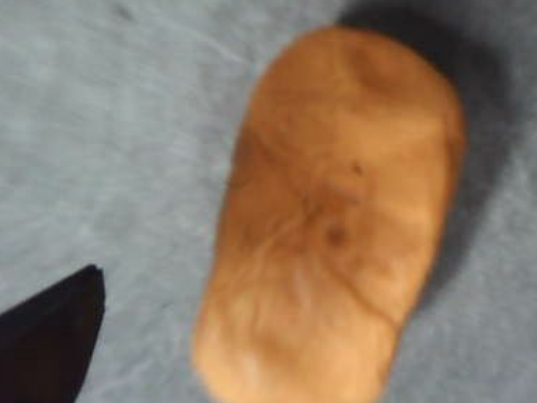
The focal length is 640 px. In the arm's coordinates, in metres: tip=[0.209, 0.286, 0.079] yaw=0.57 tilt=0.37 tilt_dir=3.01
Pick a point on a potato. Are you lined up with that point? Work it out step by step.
Potato: pixel (329, 222)
Going straight down, the gripper lands at: (335, 274)
Error right in the image ≈ -0.001 m
Error up in the image ≈ 0.009 m
Image right, in the arm's axes = (cos(yaw), sin(yaw)) = (cos(0.57), sin(0.57)) = (0.842, 0.540)
Image up, in the arm's axes = (-sin(yaw), cos(yaw)) = (-0.540, 0.842)
Move = error right × image right + error up × image up = -0.001 × (0.842, 0.540) + 0.009 × (-0.540, 0.842) = (-0.006, 0.007) m
New position = tip + move = (0.209, 0.286) + (-0.006, 0.007) = (0.203, 0.293) m
Length of the move = √((-0.006)² + 0.007²) = 0.009 m
Lined up (within 0.02 m)? 0.009 < 0.02, so yes
